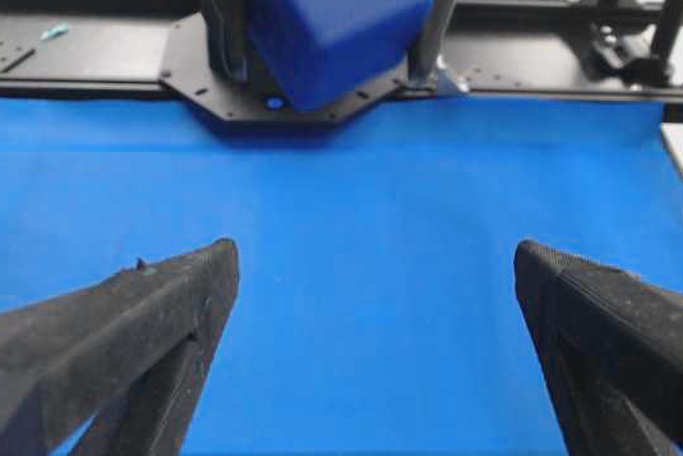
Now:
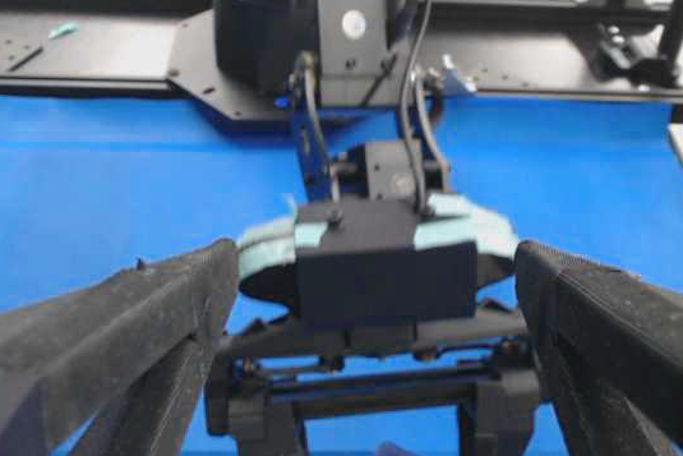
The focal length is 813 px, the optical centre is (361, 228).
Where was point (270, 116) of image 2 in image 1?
[262, 117]
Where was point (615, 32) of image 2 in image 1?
[608, 32]
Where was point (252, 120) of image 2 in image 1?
[244, 121]
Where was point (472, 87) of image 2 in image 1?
[465, 87]
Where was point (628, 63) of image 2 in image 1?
[621, 62]
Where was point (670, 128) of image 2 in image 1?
[663, 127]
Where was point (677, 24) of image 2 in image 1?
[669, 24]
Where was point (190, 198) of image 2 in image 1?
[183, 200]
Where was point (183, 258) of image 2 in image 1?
on the gripper
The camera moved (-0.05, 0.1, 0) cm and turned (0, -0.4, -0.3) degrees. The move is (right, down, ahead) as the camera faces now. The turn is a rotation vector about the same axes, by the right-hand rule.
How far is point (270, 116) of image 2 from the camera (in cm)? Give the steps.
In image 1: (262, 117)
Lens distortion: small
Without the rotation = (262, 117) rotated by (0, 0.4, 0.3) degrees = (268, 117)
Parallax in x = 268 - 270 = -2 px, too small to triangulate
Depth: about 61.2 cm
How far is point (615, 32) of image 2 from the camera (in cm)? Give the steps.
In image 1: (608, 32)
Lens distortion: small
Without the rotation = (608, 32) rotated by (0, 0.4, 0.3) degrees = (615, 33)
Parallax in y = 33 - 32 = 1 px, too small to triangulate
Depth: about 78.0 cm
